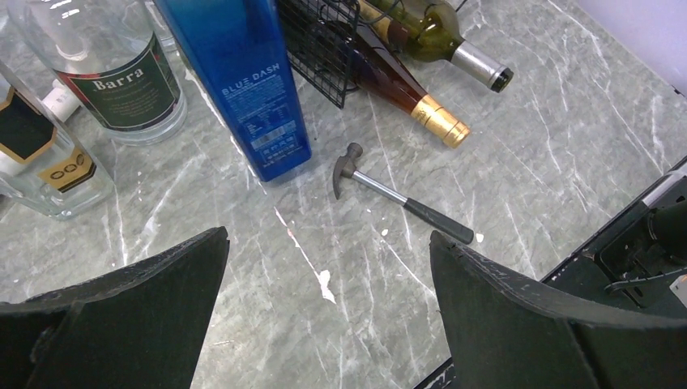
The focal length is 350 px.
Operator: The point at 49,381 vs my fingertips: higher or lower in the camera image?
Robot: lower
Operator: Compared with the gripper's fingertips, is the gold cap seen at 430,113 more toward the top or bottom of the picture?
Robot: top
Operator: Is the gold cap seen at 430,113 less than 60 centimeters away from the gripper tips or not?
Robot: yes
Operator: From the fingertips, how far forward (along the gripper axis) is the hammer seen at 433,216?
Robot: 13.9 centimeters
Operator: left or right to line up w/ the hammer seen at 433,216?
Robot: right
